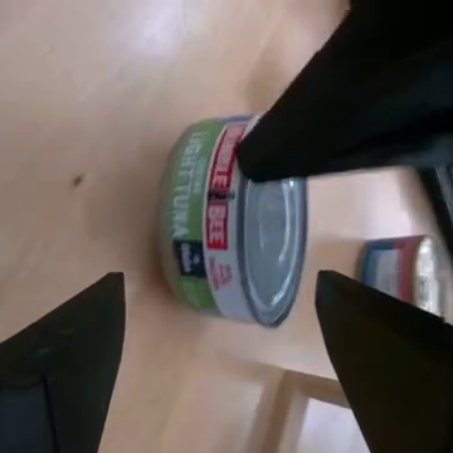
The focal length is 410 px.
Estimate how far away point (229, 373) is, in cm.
19.9
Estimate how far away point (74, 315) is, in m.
0.079
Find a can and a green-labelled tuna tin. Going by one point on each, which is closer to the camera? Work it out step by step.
Can: pixel (400, 269), depth ~ 29.1 cm
Green-labelled tuna tin: pixel (233, 234), depth ~ 13.7 cm
Comparison: 13.7 < 29.1
Answer: green-labelled tuna tin
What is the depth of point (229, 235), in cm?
13.8
